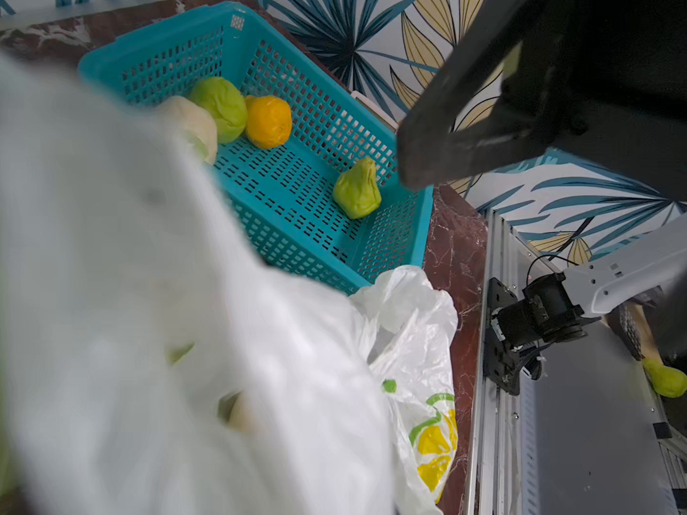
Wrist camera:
To push the cream pear aside, should the gripper travel along the left or right part of the frame? left
Judged from the camera's view, is the sentence 'the cream pear is not on the gripper's right' true or false? true
